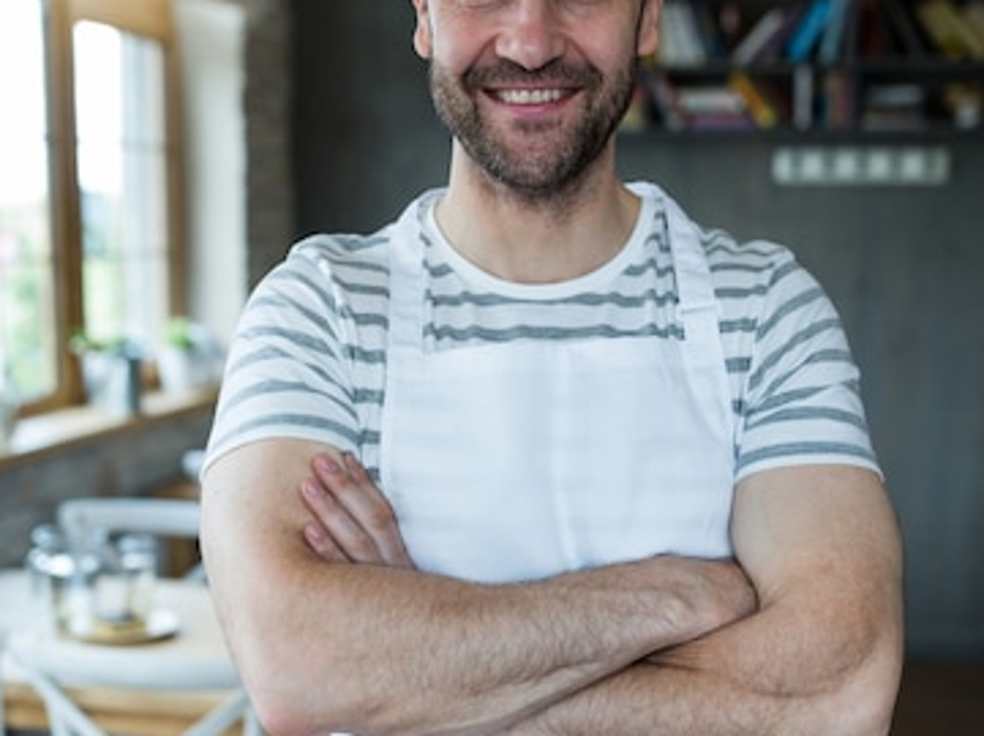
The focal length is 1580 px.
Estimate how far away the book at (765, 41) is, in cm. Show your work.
Edge pixels: (785, 10), (735, 67)
Actual span ≈ 25.9 cm
Span in pixels = √((785 − 735)² + (67 − 10)²) = 76 px
Depth = focal length × actual span ÷ span in pixels = 1580 × 25.9 ÷ 76 = 538.4 cm
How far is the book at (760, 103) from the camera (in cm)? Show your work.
Edge pixels: (738, 70), (775, 127)
Actual span ≈ 23.4 cm
Span in pixels = √((775 − 738)² + (127 − 70)²) = 68 px
Depth = focal length × actual span ÷ span in pixels = 1580 × 23.4 ÷ 68 = 543.7 cm
